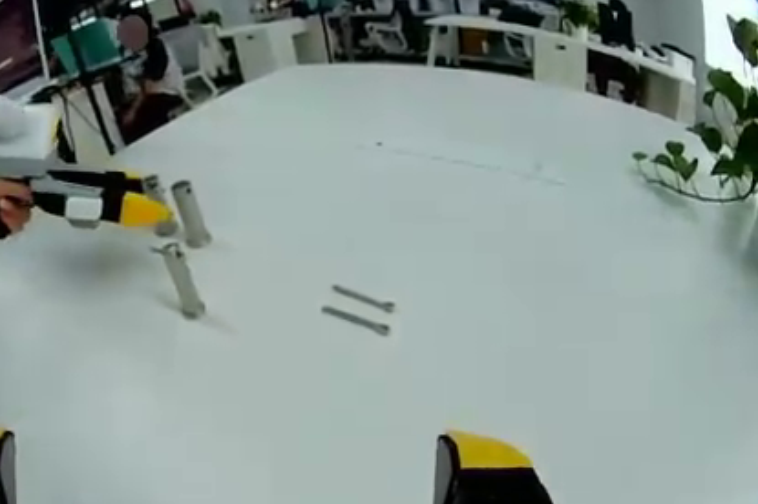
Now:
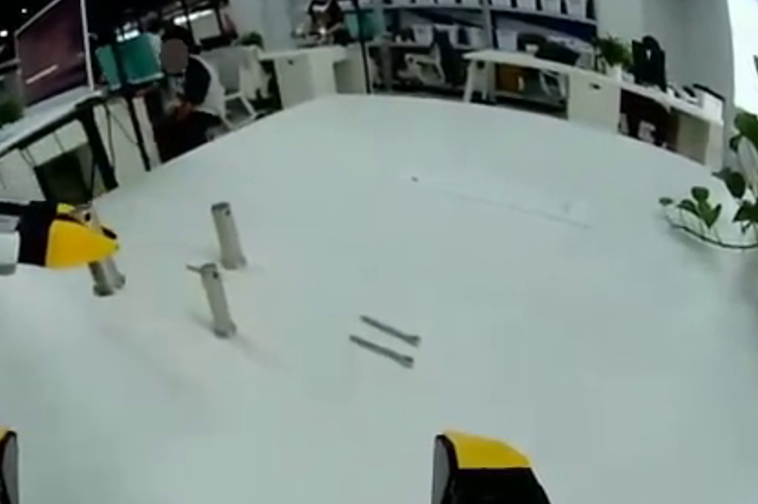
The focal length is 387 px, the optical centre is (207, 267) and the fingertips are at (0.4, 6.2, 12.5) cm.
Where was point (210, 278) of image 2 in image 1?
[174, 258]
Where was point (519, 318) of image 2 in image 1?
[496, 280]
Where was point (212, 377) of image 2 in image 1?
[184, 359]
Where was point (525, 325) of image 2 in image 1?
[502, 287]
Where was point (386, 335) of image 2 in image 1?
[360, 303]
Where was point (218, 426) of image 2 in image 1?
[193, 410]
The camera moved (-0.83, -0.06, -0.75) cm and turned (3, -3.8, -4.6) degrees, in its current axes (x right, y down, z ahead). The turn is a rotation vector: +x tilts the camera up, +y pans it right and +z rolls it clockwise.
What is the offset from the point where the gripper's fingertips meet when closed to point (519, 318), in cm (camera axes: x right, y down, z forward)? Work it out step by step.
In image 1: (496, 280)
Lens distortion: too large to triangulate
Estimated depth ≈ 23.1 cm
Right of the camera ≈ 24.8 cm
Down from the camera ≈ 4.1 cm
From the fingertips = (right, down, depth) - fingertips = (24.8, 4.1, 23.1) - (0.4, 6.2, 12.5) = (24.4, -2.1, 10.6) cm
Between the fingers? no
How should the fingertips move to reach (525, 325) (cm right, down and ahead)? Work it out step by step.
In image 1: (502, 287)
Lens distortion: too large to triangulate
Estimated depth ≈ 22.4 cm
Right of the camera ≈ 24.8 cm
Down from the camera ≈ 4.6 cm
From the fingertips = (right, down, depth) - fingertips = (24.8, 4.6, 22.4) - (0.4, 6.2, 12.5) = (24.4, -1.6, 9.9) cm
Between the fingers? no
